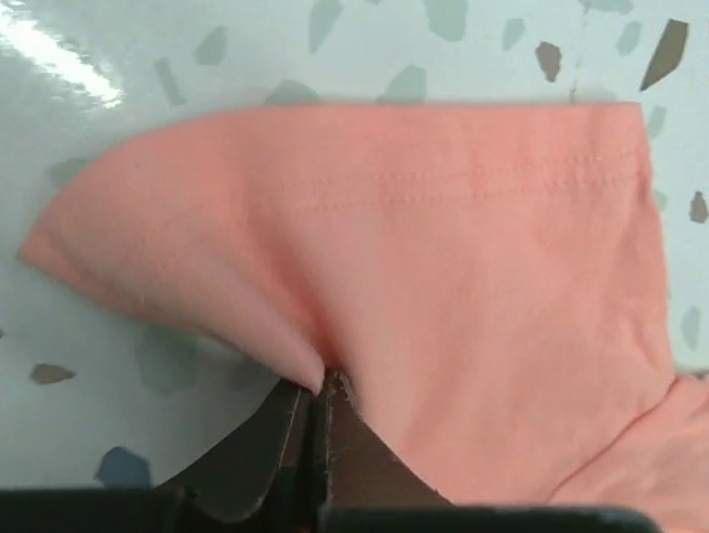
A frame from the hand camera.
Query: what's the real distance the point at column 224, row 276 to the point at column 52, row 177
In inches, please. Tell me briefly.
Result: About 1.7 inches apart.
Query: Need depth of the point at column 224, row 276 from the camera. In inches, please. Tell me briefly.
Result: Approximately 5.3 inches.
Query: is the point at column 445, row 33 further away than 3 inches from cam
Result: Yes.
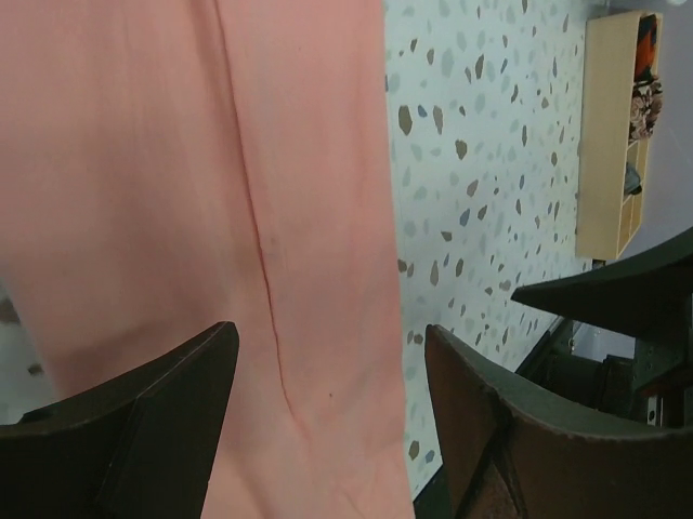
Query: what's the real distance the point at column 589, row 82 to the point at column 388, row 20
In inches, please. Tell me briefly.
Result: About 15.7 inches apart.
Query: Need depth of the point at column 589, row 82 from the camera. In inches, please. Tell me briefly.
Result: Approximately 20.6 inches.
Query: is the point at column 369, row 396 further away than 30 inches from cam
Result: No.
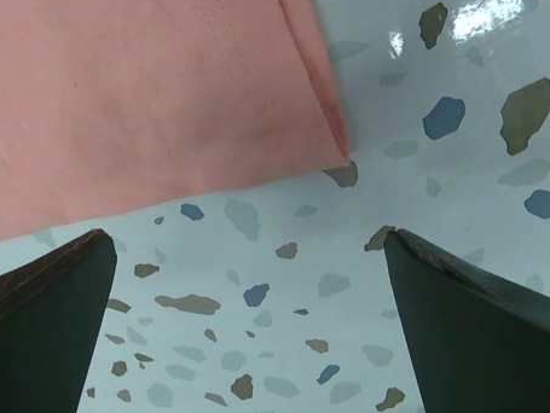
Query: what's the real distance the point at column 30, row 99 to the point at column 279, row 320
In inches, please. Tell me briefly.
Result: About 5.5 inches apart.
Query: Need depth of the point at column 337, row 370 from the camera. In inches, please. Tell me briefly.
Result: Approximately 9.1 inches.
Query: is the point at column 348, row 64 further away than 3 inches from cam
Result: Yes.
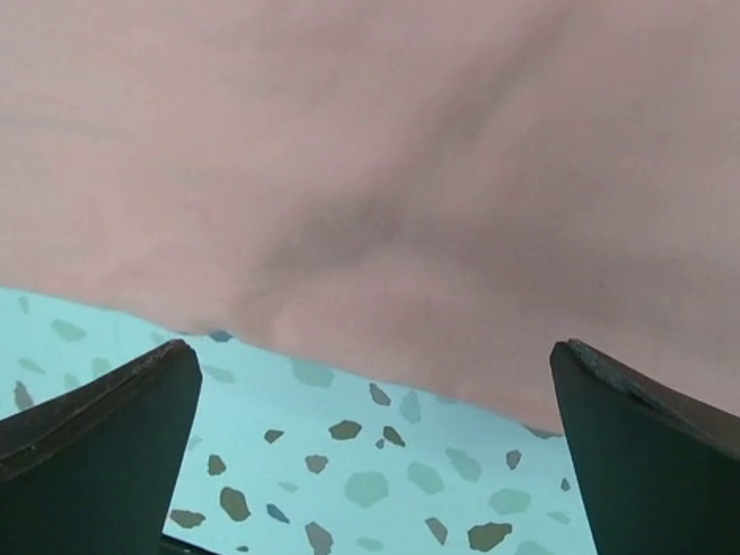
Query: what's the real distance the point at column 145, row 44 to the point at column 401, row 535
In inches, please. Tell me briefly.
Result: About 8.0 inches apart.
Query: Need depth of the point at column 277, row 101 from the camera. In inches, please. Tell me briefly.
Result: Approximately 7.6 inches.
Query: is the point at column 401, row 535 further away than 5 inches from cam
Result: Yes.
